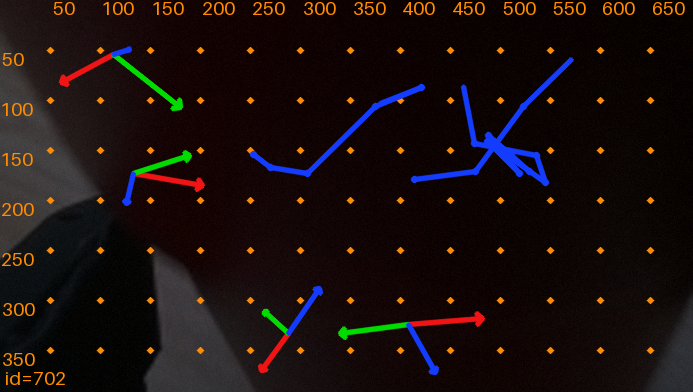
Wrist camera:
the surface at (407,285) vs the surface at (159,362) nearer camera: The surface at (407,285)
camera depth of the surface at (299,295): 7.6 cm
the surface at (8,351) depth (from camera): 6.5 cm
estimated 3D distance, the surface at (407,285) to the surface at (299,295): 1.2 cm
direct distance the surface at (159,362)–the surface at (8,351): 8.4 cm
